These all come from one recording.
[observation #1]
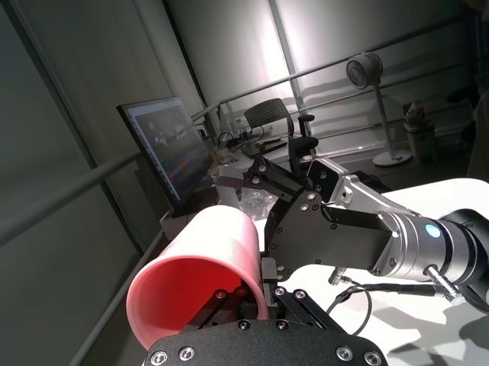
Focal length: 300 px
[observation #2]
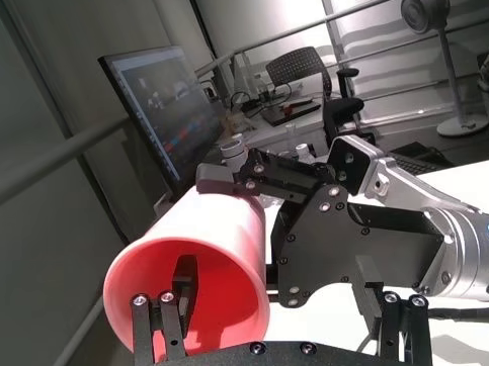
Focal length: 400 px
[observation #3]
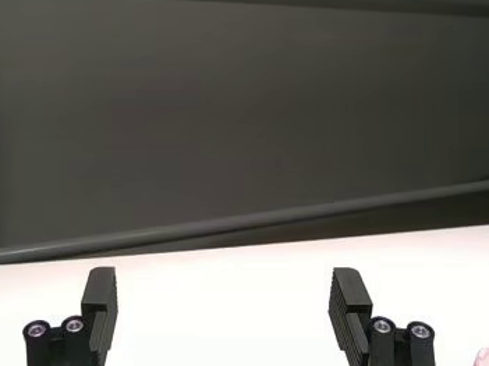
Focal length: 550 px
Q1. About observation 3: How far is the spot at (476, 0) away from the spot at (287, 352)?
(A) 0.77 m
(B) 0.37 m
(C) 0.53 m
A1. A

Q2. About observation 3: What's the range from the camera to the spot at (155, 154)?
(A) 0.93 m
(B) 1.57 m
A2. A

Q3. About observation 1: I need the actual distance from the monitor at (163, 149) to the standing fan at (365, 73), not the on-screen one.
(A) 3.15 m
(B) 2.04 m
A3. B

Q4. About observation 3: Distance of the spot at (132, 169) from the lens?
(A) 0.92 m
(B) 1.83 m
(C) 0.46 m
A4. A

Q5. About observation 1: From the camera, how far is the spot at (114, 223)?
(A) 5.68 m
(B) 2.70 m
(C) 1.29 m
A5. C

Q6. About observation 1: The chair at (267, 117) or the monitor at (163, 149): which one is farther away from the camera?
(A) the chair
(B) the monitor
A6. A

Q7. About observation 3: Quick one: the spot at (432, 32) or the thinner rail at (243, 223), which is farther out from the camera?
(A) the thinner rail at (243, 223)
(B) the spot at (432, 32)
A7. B

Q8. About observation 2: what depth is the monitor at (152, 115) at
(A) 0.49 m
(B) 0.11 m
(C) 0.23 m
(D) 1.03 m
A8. D

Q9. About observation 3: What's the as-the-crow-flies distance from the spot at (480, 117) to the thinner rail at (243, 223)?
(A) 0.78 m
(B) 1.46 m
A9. A

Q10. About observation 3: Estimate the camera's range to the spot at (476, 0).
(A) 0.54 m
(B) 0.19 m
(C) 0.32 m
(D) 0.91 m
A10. D

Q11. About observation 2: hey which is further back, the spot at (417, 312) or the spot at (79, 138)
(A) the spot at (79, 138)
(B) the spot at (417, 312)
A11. A

